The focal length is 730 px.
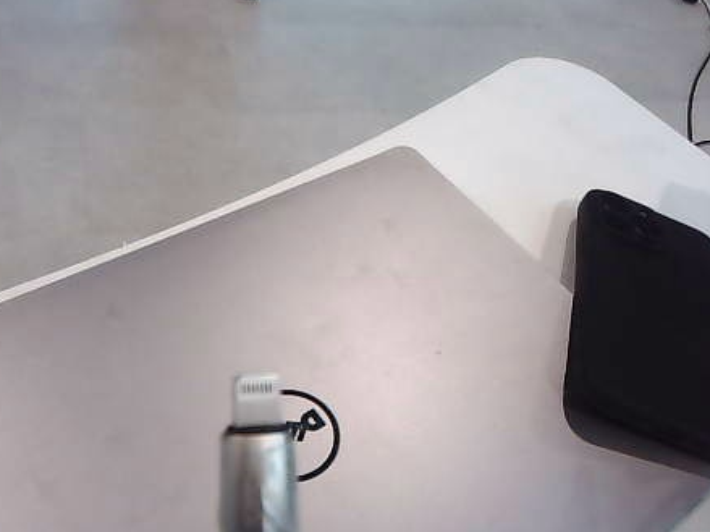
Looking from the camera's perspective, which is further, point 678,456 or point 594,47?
point 594,47

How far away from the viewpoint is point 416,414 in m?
0.300

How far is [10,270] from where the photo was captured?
1170 millimetres

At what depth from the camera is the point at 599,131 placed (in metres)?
0.491

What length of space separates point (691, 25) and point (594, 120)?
1878 millimetres

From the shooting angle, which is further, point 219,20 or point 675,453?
point 219,20

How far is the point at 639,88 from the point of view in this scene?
185.7 centimetres

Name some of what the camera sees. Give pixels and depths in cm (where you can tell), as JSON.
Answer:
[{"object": "silvery-white plug", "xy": [259, 400]}, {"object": "Dell logo", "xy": [309, 434], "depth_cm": 28.5}]

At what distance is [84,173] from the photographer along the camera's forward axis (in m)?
1.339

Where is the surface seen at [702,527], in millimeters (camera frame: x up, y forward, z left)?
(-111, 312, -147)

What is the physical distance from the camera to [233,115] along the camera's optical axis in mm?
1522

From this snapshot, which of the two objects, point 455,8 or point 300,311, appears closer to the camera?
point 300,311

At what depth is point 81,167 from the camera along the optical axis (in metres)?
1.349

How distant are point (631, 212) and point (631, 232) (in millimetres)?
18

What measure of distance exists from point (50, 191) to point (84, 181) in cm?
6.2

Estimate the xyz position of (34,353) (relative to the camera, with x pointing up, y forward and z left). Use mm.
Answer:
(-35, 286, 127)

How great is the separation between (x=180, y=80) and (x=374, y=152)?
124.1cm

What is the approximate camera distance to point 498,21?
6.392ft
